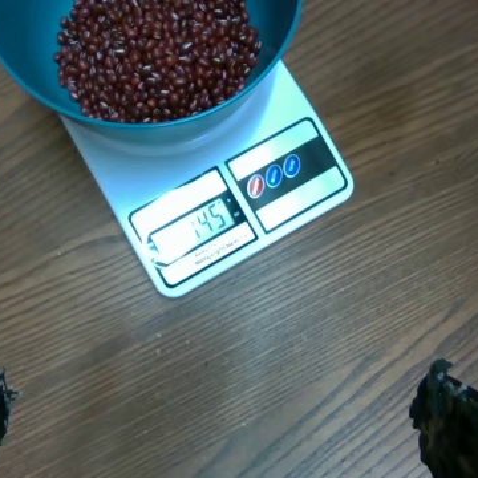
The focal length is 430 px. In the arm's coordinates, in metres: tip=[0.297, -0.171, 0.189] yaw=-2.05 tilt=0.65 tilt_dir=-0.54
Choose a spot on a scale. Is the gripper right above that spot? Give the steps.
Scale: pixel (308, 186)
Where the gripper would land: (203, 348)
Offset right in the image ≈ 0.070 m
Offset up in the image ≈ 0.108 m
Image right, in the arm's axes = (cos(yaw), sin(yaw)) = (cos(-2.05), sin(-2.05)) = (-0.461, -0.887)
Image up, in the arm's axes = (-sin(yaw), cos(yaw)) = (0.887, -0.461)
Move = offset right × image right + offset up × image up = 0.070 × (-0.461, -0.887) + 0.108 × (0.887, -0.461) = (0.064, -0.112) m
New position = tip + move = (0.297, -0.171) + (0.064, -0.112) = (0.361, -0.283) m
Length of the move = √(0.064² + (-0.112)²) = 0.129 m
Lined up (within 0.02 m)? 0.129 ≥ 0.02, so no
